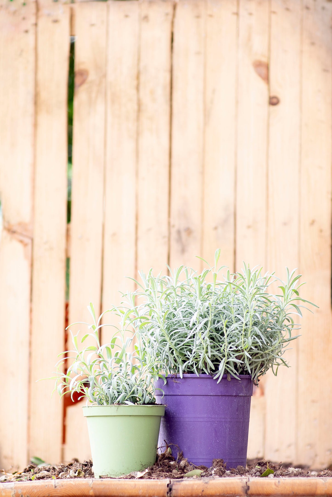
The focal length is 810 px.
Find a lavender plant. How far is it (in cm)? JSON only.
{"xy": [217, 320], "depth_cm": 142.2}
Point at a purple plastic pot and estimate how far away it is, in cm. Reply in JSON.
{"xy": [206, 417], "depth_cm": 138.7}
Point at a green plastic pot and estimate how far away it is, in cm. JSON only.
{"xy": [123, 438], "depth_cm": 135.0}
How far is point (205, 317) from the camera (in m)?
1.417
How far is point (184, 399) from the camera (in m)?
1.398
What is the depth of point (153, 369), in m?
1.440
